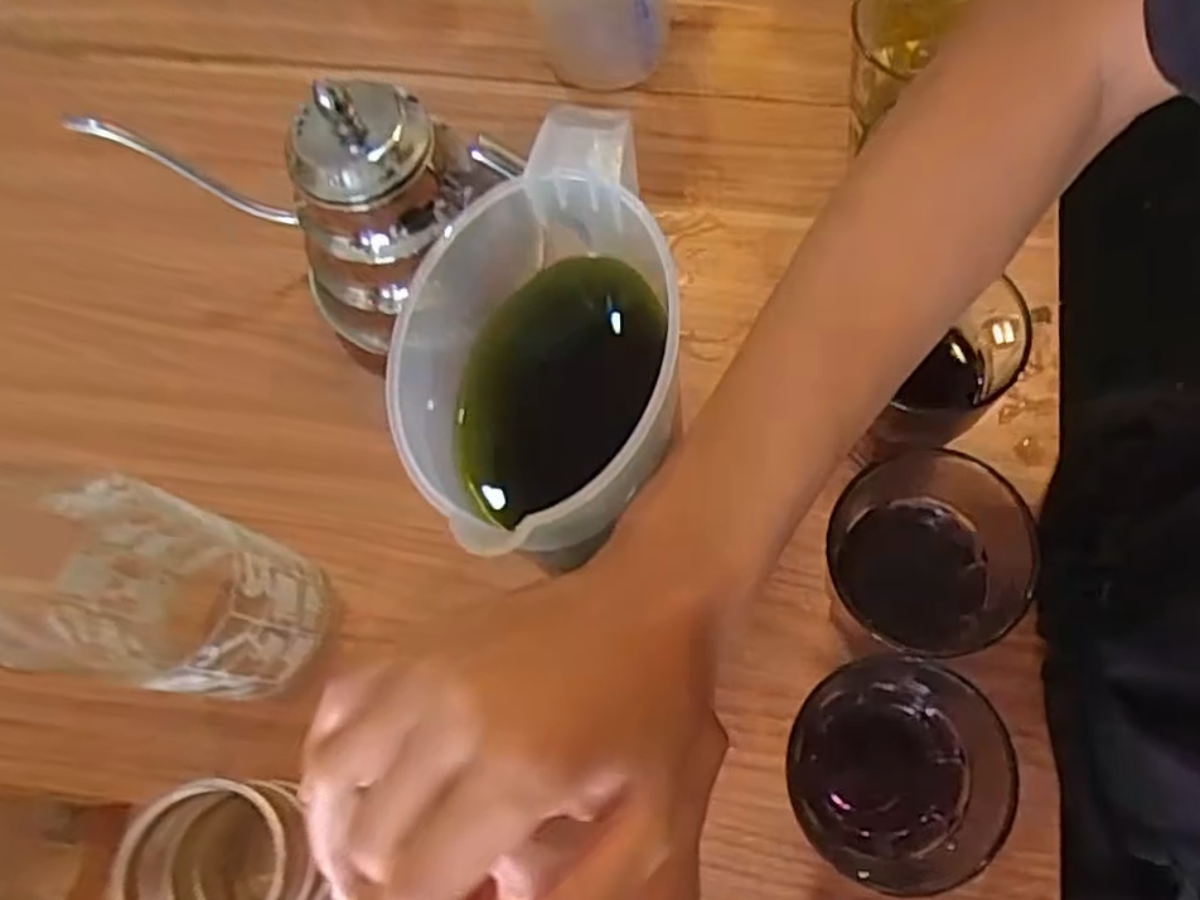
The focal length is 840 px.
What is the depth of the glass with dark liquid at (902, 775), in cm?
40.5
